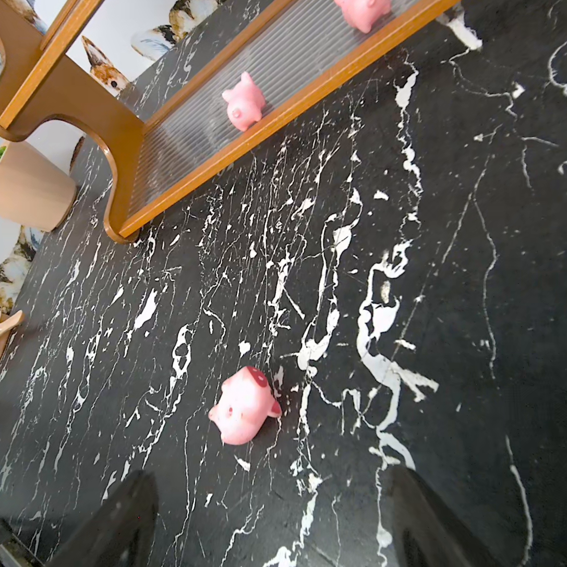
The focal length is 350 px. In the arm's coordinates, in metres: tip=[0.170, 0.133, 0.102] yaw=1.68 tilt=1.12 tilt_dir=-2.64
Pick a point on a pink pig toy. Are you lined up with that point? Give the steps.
Pink pig toy: at (247, 402)
Where the gripper would land if it went straight down: (402, 492)
Error right in the picture ≈ -0.072 m
Error up in the picture ≈ 0.042 m
Picture right, in the arm's axes = (cos(yaw), sin(yaw)) = (cos(1.68), sin(1.68)) = (-0.109, 0.994)
Picture up, in the arm's axes = (-sin(yaw), cos(yaw)) = (-0.994, -0.109)
Move = error right · picture right + error up · picture up = -0.072 · (-0.109, 0.994) + 0.042 · (-0.994, -0.109) = (-0.034, -0.076) m
New position = tip + move = (0.170, 0.133) + (-0.034, -0.076) = (0.136, 0.057) m
Length of the move = √((-0.034)² + (-0.076)²) = 0.083 m
Lined up (within 0.02 m)? 0.083 ≥ 0.02, so no
